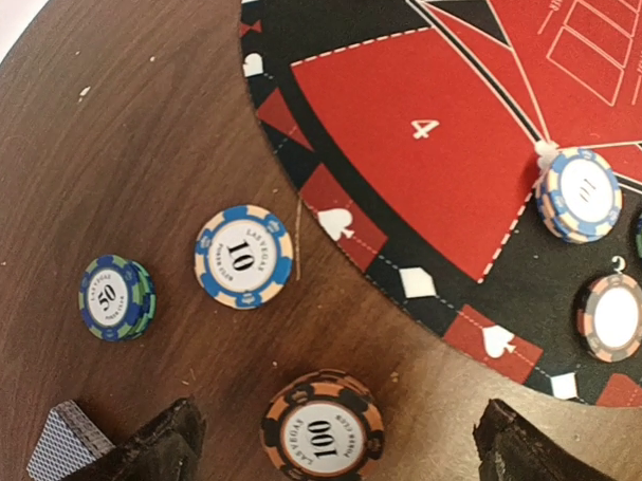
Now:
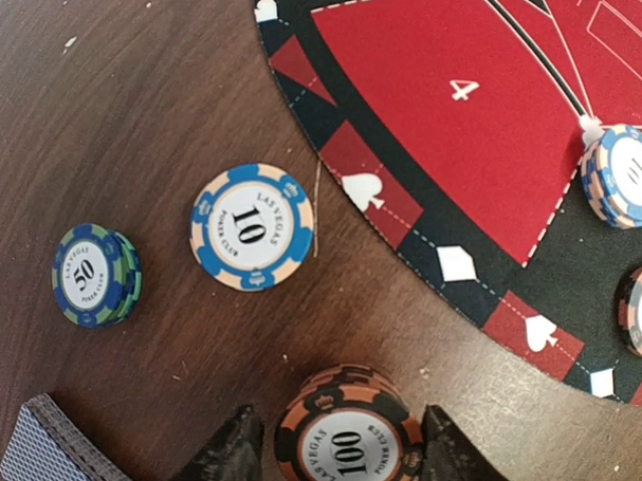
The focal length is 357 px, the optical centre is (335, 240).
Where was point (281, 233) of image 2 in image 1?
[267, 261]
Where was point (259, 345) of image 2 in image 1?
[253, 354]
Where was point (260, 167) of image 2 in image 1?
[249, 208]
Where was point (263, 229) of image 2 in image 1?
[252, 259]
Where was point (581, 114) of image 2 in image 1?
[537, 140]
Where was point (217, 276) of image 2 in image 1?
[216, 297]
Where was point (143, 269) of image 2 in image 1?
[157, 292]
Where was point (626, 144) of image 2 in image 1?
[578, 165]
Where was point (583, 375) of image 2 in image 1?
[543, 379]
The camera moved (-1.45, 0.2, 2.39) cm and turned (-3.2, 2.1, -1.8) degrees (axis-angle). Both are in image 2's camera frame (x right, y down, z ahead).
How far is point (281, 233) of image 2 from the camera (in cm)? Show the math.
In image 1: (267, 261)
Lens distortion: small
Corrected for the turn = (267, 261) rotated by (3.2, -2.1, 1.8) degrees = (253, 239)
Shift in x = 253 - 281 = -28 px
Pixels from centre = 253 - 335 = -82 px
Depth = (focal length * move right - pixels from centre * move ahead) / shift = (357 * (-1.45) - (-82) * 2.39) / (-28) = (-517.65 - (-195.98)) / (-28) = -321.67 / (-28) = 11.5 cm
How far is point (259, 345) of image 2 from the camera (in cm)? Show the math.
In image 1: (253, 354)
Lens distortion: small
Corrected for the turn = (253, 354) rotated by (3.2, -2.1, 1.8) degrees = (237, 331)
Shift in x = 237 - 259 = -22 px
Pixels from centre = 237 - 335 = -98 px
Depth = (focal length * move right - pixels from centre * move ahead) / shift = (357 * (-1.45) - (-98) * 2.39) / (-22) = (-517.65 - (-234.22)) / (-22) = -283.43 / (-22) = 12.9 cm
